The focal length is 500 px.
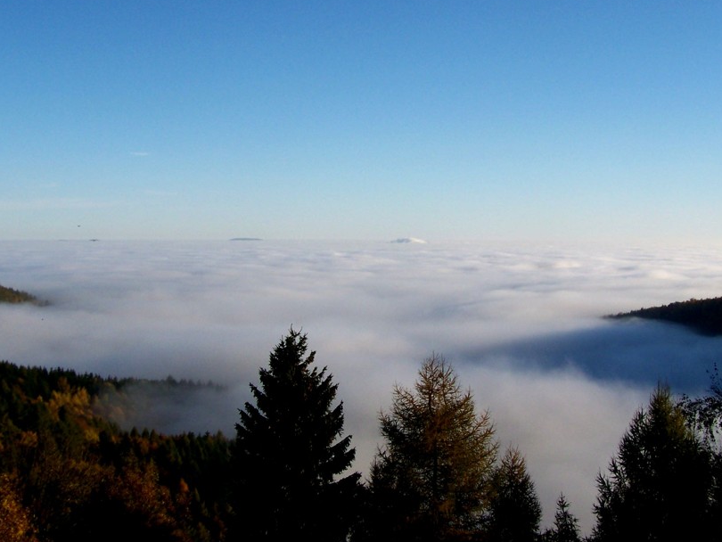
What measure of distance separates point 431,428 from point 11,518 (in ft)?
39.9

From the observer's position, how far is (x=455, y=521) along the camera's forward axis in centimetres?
1537

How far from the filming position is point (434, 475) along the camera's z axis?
15466mm

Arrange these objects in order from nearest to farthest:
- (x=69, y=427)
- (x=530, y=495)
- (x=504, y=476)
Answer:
(x=504, y=476) < (x=530, y=495) < (x=69, y=427)

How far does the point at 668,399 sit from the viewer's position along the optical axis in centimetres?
2163

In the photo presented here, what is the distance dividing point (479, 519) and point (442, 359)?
504cm

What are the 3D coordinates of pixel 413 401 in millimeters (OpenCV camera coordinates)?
(1749, 4169, 16356)

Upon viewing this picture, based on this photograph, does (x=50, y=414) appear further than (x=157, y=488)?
Yes

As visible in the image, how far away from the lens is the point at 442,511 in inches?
578

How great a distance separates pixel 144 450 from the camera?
247 feet

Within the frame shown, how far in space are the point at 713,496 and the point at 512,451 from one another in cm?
857

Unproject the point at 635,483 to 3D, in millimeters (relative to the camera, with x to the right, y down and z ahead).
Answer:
(11537, 8827, 20944)

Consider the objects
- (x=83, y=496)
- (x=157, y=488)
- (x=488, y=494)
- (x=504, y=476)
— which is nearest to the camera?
(x=488, y=494)

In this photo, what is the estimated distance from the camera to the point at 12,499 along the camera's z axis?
15871 millimetres

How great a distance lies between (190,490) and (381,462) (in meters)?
56.2

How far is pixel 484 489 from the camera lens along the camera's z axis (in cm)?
1563

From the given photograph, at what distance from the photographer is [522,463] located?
78.1 feet

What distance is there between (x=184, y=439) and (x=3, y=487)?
70126 millimetres

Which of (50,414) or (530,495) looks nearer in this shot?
(530,495)

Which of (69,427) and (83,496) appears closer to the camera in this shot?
(83,496)

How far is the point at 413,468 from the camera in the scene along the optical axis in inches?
617

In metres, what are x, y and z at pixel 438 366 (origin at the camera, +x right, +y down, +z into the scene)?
(2.67, 3.19, 17.04)

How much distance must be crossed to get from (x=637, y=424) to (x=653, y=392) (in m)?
2.07
